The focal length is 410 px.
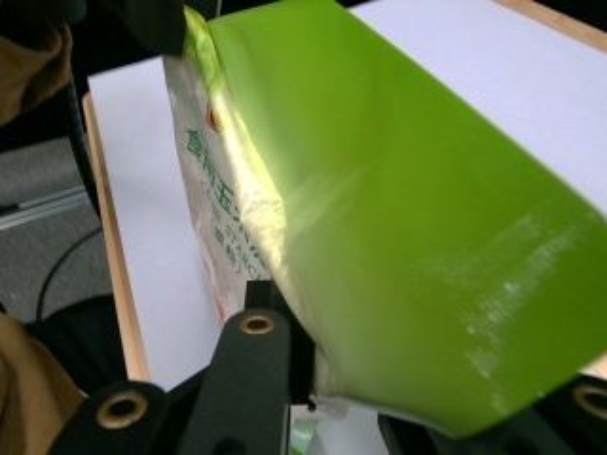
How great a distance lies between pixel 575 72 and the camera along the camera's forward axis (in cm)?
42.1

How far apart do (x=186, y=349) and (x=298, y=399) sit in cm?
18.2

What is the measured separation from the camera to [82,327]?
1.163ft

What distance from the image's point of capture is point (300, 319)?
0.08 meters

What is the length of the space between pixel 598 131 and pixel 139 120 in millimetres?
414

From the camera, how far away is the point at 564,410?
0.188 feet

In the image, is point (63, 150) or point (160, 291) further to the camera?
point (63, 150)

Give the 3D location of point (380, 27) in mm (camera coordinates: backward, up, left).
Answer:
(-502, 242, -92)

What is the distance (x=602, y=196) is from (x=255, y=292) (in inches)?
12.56

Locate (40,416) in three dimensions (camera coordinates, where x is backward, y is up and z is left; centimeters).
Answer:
(-24.3, -11.6, 16.2)

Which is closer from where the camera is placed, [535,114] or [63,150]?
[535,114]

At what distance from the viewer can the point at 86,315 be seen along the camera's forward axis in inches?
14.52

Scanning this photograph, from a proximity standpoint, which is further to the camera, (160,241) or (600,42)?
(600,42)

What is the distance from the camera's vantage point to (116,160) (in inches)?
14.22

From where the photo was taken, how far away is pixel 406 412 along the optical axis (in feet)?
0.20

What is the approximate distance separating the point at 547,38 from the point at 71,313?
576 mm

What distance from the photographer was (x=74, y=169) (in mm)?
1332

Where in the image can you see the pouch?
[408, 207]
